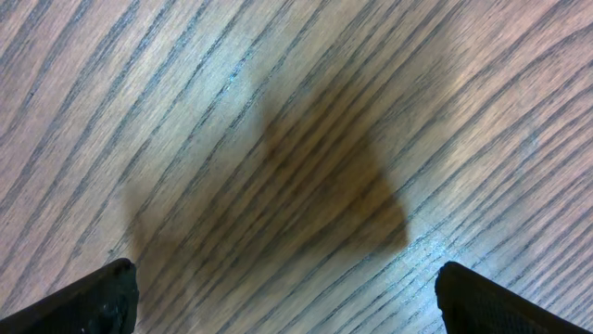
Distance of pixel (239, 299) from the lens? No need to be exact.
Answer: 12 cm
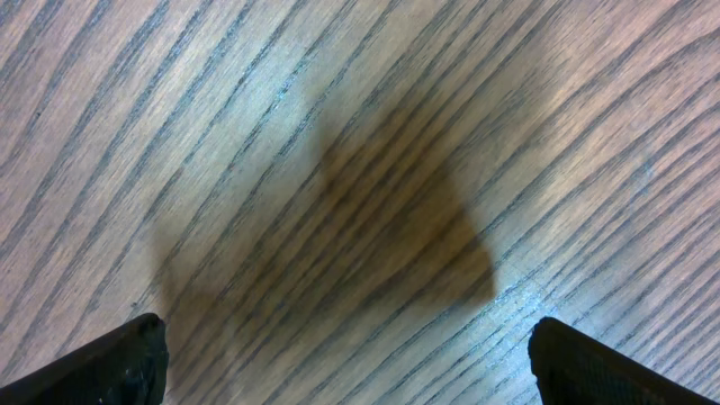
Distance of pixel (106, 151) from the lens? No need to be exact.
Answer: 10 cm
